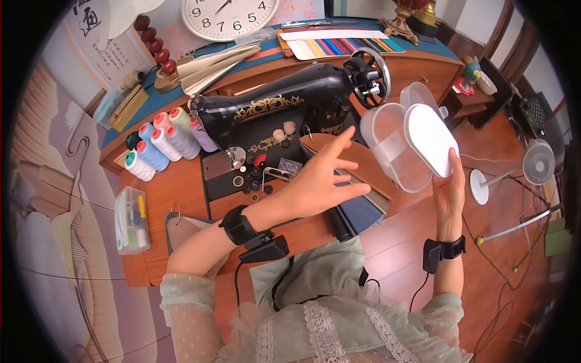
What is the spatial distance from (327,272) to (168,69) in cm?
77.2

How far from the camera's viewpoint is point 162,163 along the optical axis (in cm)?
40.5

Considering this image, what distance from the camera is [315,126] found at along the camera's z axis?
1.243ft

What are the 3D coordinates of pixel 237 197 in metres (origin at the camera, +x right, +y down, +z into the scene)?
(-0.125, 0.023, 0.399)

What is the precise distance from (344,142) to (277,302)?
0.43 m

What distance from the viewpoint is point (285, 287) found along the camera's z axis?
1.562 feet

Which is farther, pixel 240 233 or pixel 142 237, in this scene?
pixel 142 237

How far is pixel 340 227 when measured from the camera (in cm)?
31.9

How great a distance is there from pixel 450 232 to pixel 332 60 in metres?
0.46

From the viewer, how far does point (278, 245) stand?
0.24 meters

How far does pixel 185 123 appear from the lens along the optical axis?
14.63 inches

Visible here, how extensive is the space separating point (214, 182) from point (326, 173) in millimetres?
307

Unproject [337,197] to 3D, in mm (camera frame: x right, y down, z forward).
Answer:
(51, 12, 213)

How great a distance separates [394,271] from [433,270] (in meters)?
0.88

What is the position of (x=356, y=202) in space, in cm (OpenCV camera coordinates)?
(11.1, 2.8, 31.7)

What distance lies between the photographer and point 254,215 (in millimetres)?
217

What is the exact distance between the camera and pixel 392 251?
1069mm

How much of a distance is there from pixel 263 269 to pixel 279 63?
2.006ft

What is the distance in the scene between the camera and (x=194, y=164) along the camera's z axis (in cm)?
42.7
